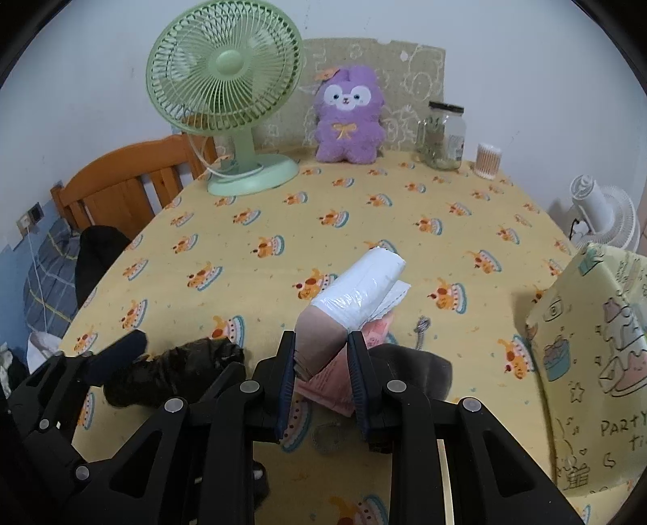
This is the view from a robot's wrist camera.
Q: Give me the depth of the white tissue pack at x=356, y=291.
A: Approximately 12.9 centimeters
Q: Which sits closer to the camera, the surface at x=346, y=119 or the pink packet at x=336, y=384, in this frame?
A: The pink packet at x=336, y=384
Q: Compute the depth of the surface at x=503, y=211 in camera coordinates.
A: Approximately 30.8 centimeters
Q: the surface at x=119, y=197 vs the surface at x=398, y=103, which is further away
A: The surface at x=119, y=197
Q: Guess how far the surface at x=512, y=166 is from the lens.
A: Approximately 47.2 centimeters
Q: how far is the surface at x=219, y=206 from the surface at x=148, y=357 in real life
A: Approximately 25.6 centimeters
